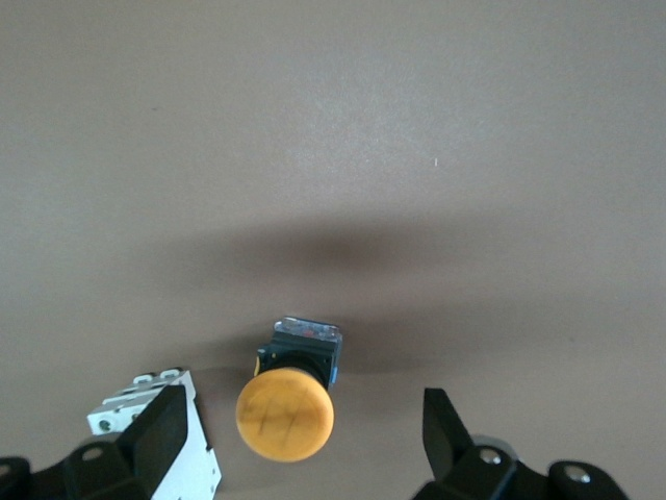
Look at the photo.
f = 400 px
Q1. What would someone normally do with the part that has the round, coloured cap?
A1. Press it as a push button

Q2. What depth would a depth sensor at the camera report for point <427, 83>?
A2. 20.8 cm

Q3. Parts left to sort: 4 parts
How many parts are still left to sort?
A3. 4 parts

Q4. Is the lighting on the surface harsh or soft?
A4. Soft, with blurry shadows

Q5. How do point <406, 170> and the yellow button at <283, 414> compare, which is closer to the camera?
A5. The yellow button at <283, 414>

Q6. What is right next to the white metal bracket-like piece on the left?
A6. A black gripper finger is right up against the white piece.

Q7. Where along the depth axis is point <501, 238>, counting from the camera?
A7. 21.7 cm

